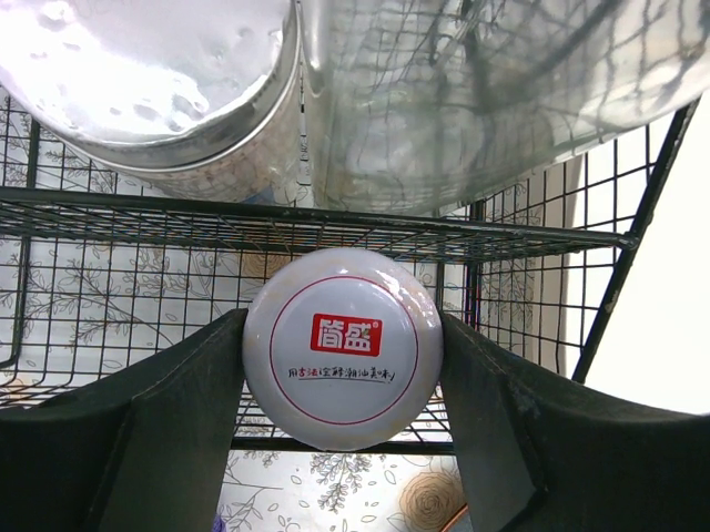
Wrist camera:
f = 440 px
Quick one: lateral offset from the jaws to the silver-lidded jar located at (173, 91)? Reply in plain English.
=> From here, 2.9 centimetres to the left.
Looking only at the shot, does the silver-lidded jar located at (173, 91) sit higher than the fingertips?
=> Yes.
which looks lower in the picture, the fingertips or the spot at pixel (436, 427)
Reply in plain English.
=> The spot at pixel (436, 427) is lower in the picture.
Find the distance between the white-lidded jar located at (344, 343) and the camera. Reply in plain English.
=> Its depth is about 12.2 centimetres.
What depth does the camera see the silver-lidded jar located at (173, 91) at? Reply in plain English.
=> Maybe 7.7 centimetres.
